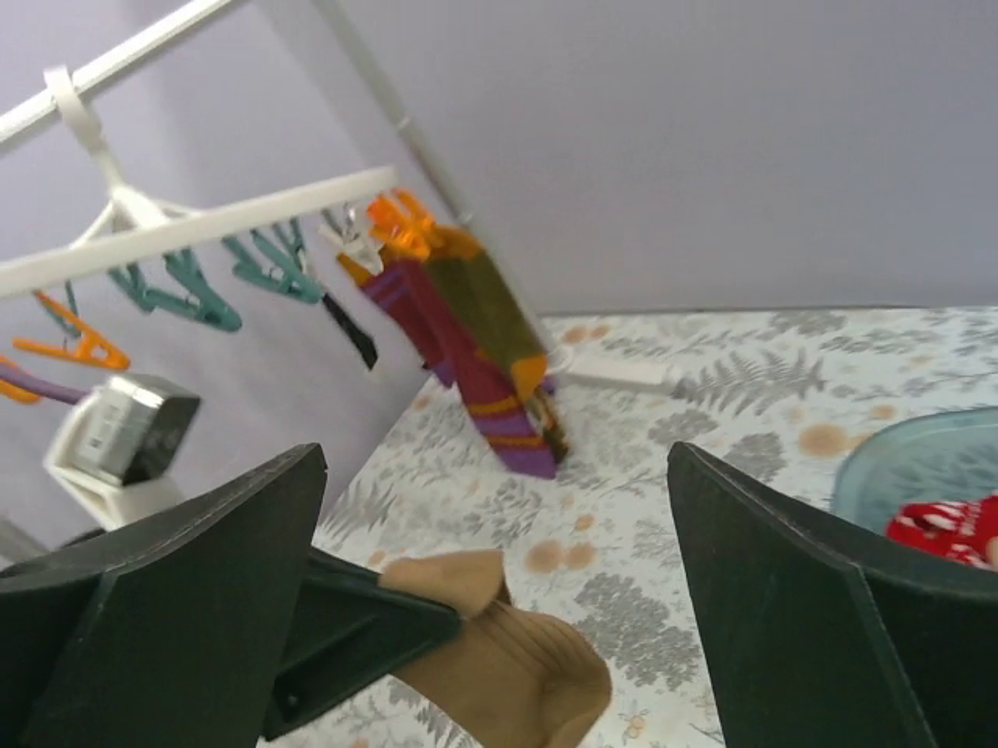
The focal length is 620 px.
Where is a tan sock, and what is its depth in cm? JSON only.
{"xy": [521, 681], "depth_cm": 28.6}
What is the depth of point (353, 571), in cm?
27.9
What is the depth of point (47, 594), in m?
0.060
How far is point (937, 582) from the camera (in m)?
0.067
